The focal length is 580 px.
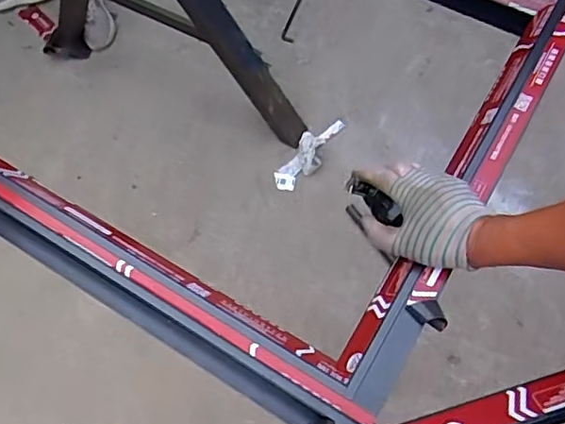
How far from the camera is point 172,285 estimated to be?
2.096ft

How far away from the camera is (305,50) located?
6.003ft

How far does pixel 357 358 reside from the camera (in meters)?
0.602

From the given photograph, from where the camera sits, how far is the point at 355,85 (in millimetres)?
1795

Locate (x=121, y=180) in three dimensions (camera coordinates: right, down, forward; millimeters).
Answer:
(-469, -90, 1675)

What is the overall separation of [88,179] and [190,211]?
0.307 meters

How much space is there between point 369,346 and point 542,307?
949 mm

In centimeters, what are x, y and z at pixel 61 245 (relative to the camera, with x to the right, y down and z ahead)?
(-26.1, 4.0, 68.1)

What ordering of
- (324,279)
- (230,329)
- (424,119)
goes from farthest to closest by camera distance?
(424,119)
(324,279)
(230,329)

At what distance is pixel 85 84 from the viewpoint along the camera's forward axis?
1.798 metres

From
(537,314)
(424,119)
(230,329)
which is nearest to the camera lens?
(230,329)

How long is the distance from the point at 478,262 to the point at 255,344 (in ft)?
0.807

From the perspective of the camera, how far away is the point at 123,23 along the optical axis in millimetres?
1922

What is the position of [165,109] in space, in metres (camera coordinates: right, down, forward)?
(-0.361, -0.317, 1.779)

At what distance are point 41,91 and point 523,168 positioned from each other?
1.452 metres

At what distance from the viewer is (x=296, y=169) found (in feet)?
5.347

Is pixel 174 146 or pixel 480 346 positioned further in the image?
pixel 174 146

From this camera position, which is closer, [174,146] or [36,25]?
[174,146]

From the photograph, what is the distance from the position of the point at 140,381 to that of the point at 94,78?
952mm

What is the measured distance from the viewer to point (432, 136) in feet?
5.713

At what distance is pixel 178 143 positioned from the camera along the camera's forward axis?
1720mm

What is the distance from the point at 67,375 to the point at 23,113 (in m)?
0.790

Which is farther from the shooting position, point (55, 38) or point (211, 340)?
point (55, 38)
